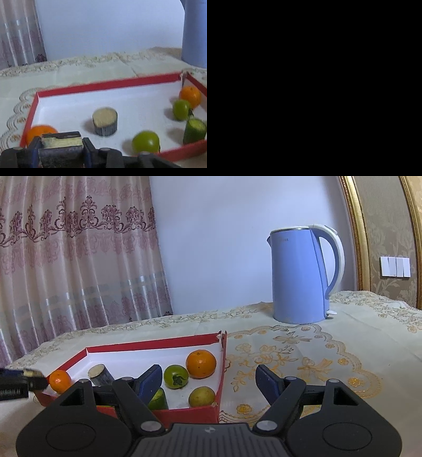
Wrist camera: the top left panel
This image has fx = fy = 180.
Operator: In this picture, how far from the camera is the tray at pixel x=106, y=84? Give it in m. Digits only.
Robot: 0.357
Operator: depth of point x=48, y=139
Give it in m. Digits only.
Robot: 0.133
Operator: Need the farther of the dark stub at pixel x=60, y=157 and point x=191, y=61 from the camera.
Robot: point x=191, y=61
Operator: Find the depth of point x=46, y=167. Give it in m. Digits only.
Robot: 0.121
Operator: Can you see whether point x=21, y=55 or point x=175, y=156 is farther from the camera?
Robot: point x=21, y=55
Operator: how far is it the tray at pixel x=106, y=84 to point x=175, y=156
Give it in m. Digits only.
Robot: 0.199
